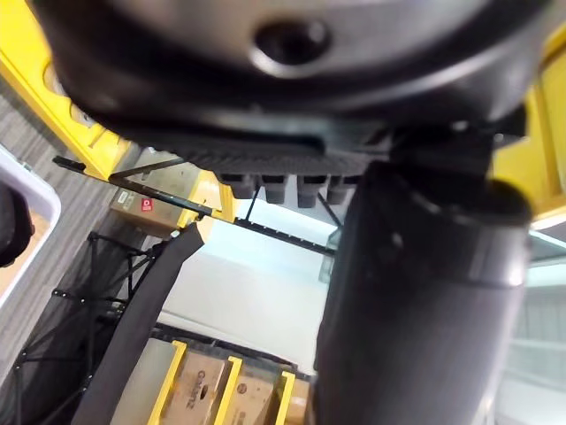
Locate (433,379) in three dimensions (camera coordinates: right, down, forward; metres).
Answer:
(0.026, 0.029, 0.050)

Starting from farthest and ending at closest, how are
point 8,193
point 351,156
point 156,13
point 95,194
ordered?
1. point 95,194
2. point 8,193
3. point 351,156
4. point 156,13

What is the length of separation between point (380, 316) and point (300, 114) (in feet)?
0.143

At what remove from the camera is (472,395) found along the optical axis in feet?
0.157

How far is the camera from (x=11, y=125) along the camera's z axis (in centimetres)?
89.6

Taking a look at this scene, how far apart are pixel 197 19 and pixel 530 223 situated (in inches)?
2.45

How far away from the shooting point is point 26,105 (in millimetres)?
928

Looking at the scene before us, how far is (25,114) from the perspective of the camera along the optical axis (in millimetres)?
932

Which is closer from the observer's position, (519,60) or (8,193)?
(519,60)

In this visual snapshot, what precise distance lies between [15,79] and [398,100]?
1060 millimetres

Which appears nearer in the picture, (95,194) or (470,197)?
(470,197)

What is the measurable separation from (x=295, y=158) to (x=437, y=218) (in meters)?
0.036

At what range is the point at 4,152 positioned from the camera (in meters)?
0.366

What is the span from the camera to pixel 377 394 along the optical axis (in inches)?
2.14

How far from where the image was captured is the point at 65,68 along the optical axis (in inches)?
1.90

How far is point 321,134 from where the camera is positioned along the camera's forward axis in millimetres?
56

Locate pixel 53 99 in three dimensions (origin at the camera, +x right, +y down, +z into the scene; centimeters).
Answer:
(-72.4, -38.4, 77.8)

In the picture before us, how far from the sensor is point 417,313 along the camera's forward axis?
0.050 meters

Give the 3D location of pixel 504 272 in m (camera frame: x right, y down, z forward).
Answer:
(0.034, 0.007, 0.043)

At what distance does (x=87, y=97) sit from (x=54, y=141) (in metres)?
1.482

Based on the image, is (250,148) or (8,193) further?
(8,193)

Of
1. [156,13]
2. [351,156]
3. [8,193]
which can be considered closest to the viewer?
[156,13]

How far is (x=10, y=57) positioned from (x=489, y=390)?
1.040 metres
